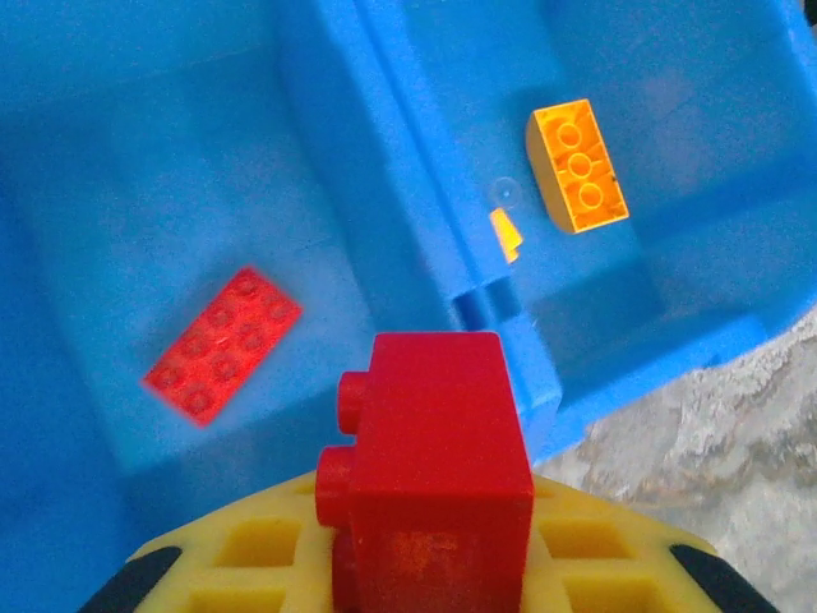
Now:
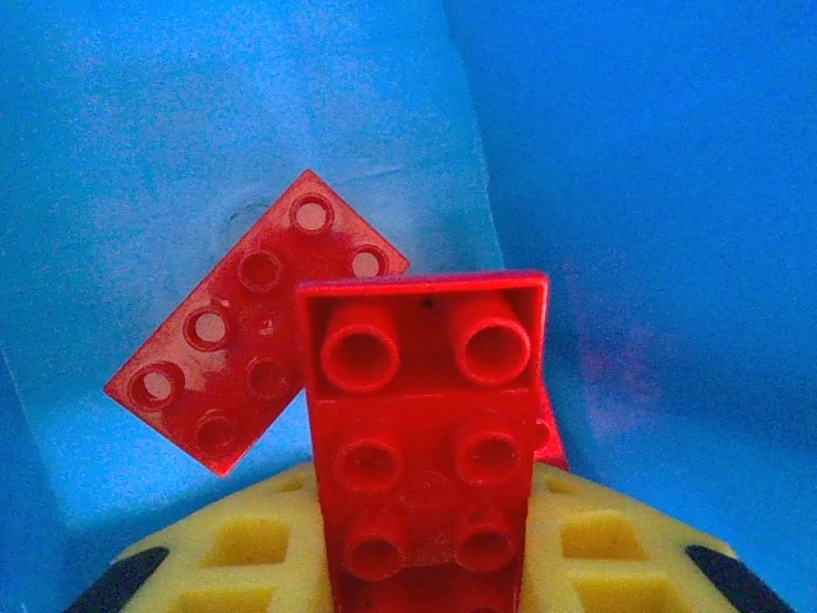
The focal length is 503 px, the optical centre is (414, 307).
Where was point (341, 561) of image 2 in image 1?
on the gripper
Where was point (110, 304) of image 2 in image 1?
[143, 347]
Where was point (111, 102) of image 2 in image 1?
[138, 242]
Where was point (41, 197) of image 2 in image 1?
[105, 295]
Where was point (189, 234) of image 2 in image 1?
[183, 304]
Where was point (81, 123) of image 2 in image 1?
[123, 255]
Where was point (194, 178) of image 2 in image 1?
[184, 274]
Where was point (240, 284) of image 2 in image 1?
[209, 323]
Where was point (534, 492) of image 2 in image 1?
on the gripper
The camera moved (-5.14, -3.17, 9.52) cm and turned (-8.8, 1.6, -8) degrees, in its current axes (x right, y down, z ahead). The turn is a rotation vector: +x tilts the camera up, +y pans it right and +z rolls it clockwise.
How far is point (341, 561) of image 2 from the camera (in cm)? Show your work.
Same point in image 1: it moves with the camera, so can't triangulate
Depth by eye ≈ 6.0 cm
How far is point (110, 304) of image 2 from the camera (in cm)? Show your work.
Same point in image 1: (143, 347)
Lens distortion: small
Without the rotation = (143, 347) rotated by (8.8, -1.6, 8) degrees = (126, 230)
Parallax in y = 230 - 304 = -74 px
Pixels from centre = 230 - 307 = -77 px
Depth = (focal length * move down - pixels from centre * move ahead) / parallax = (503 * (-3.17) - (-77) * 9.52) / (-74) = (-1594.51 - (-733.04)) / (-74) = -861.47 / (-74) = 11.6 cm
